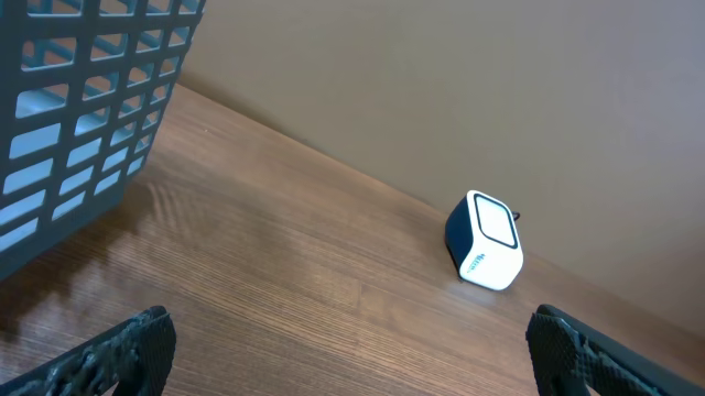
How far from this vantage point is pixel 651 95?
547mm

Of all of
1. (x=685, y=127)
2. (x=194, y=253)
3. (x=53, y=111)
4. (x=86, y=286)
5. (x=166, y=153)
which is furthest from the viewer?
(x=685, y=127)

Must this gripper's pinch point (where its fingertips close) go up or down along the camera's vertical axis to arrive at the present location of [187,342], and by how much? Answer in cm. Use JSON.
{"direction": "down", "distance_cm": 6.8}

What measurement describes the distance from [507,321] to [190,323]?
39.0 cm

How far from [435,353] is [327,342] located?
0.122 meters

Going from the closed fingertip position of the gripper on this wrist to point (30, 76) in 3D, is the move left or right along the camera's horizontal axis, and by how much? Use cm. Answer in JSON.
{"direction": "left", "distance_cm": 12.9}

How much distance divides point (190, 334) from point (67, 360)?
0.701 ft

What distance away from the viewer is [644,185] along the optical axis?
0.620 metres

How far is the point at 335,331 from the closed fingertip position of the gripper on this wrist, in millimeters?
243

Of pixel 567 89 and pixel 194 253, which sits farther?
pixel 567 89

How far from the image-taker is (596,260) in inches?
27.71

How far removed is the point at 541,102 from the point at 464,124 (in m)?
0.122

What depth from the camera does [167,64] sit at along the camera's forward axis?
294mm

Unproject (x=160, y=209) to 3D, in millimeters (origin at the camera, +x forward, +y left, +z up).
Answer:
(341, 184, -10)

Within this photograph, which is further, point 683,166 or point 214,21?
point 683,166

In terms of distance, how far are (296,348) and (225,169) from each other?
249 millimetres

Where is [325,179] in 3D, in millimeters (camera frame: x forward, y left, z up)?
(549, 42, 29)

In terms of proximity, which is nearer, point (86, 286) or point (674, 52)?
point (86, 286)

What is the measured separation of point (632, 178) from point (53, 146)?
775mm

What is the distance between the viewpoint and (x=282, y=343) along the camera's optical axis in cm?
28.7

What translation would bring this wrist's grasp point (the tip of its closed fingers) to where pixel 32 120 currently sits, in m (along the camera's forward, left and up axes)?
(0.063, 0.142, 0.069)

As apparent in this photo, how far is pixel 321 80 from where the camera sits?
57.2cm

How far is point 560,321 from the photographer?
3.19 inches

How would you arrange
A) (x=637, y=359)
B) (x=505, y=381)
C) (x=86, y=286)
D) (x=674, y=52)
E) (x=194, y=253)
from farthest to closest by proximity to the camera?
(x=674, y=52)
(x=505, y=381)
(x=194, y=253)
(x=86, y=286)
(x=637, y=359)

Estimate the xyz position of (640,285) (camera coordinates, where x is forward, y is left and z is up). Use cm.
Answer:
(72.7, -59.1, -17.8)

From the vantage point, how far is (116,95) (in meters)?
0.210

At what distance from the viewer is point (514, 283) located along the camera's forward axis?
56.9 centimetres
